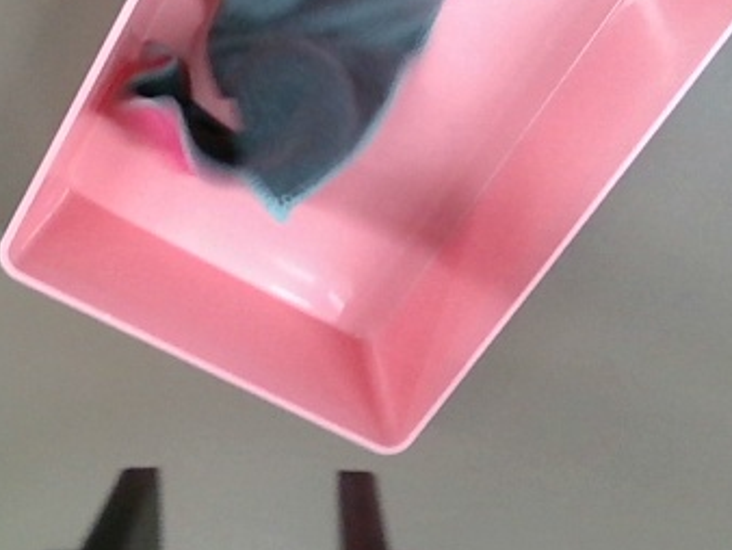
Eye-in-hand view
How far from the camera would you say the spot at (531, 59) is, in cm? 48.2
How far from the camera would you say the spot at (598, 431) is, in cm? 61.1
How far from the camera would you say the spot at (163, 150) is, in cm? 48.0
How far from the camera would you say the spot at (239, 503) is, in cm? 60.4
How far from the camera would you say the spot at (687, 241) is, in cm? 55.0
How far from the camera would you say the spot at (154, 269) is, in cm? 47.4
